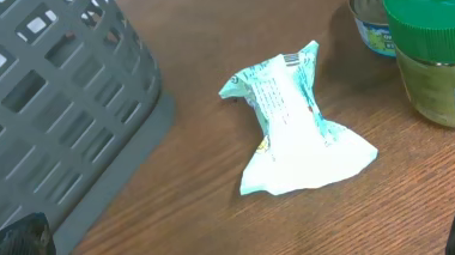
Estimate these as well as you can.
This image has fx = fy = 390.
<question>which direction should the robot hand go, and how much, to face the tin can at (365, 0) straight on
A rough figure will do.</question>
<answer>right: 82 millimetres / up: 13 millimetres</answer>
<question>Estimate how much forward motion is left before the fingertips draw even with the teal packet at (311, 152). A rough figure will do.</question>
<answer>approx. 118 millimetres</answer>
<question>The teal packet at (311, 152) is on the left or the right of the end effector?</question>
<answer>right</answer>
<question>Along the gripper's forward direction, how far do the fingertips have left to the tin can at (365, 0)? A rough figure will do.</question>
<answer>approx. 216 millimetres</answer>
